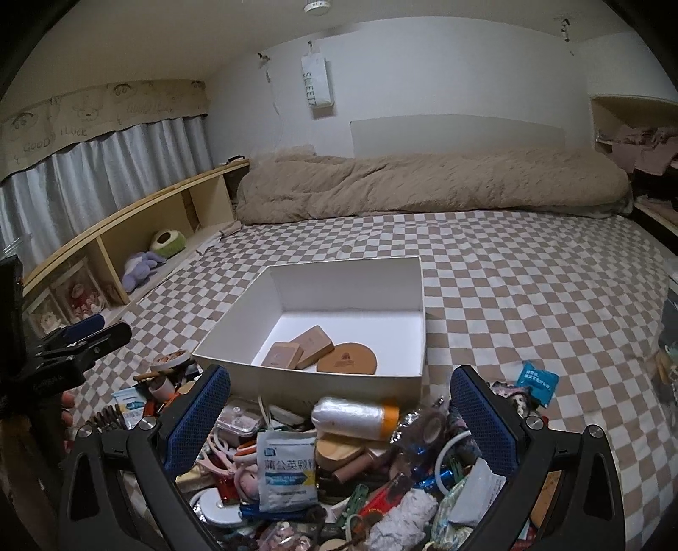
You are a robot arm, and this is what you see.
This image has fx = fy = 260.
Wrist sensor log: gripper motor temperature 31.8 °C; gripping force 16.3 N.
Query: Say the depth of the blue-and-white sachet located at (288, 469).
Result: approximately 21.5 cm
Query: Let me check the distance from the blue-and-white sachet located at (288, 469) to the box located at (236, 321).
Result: approximately 27.0 cm
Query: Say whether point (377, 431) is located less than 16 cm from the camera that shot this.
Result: no
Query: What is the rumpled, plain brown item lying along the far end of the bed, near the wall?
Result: It appears to be a quilt or blanket.
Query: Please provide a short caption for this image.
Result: A robotic gripper faces a cluttered pile of small items and an open white container on a checkered bed.
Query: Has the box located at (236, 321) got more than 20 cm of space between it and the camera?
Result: yes
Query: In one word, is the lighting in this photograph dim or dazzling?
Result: Dim.
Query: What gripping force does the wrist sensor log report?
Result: The log reports a gripping force of 16.3 N.
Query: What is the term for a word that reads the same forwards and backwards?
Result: Such a word is called a palindrome.
